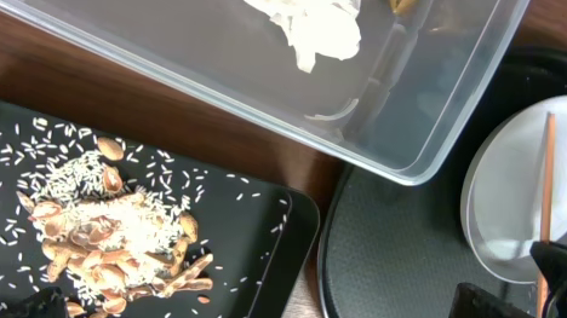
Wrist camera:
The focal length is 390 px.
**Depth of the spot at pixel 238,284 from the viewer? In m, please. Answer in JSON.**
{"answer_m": 0.338}

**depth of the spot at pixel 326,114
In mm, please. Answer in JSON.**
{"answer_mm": 324}

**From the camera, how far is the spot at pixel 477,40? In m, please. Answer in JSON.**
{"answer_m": 0.249}

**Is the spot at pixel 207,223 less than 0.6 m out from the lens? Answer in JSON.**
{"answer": true}

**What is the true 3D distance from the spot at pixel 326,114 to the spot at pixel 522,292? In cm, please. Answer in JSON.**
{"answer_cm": 30.6}

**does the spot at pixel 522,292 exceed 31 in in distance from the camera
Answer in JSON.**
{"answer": false}

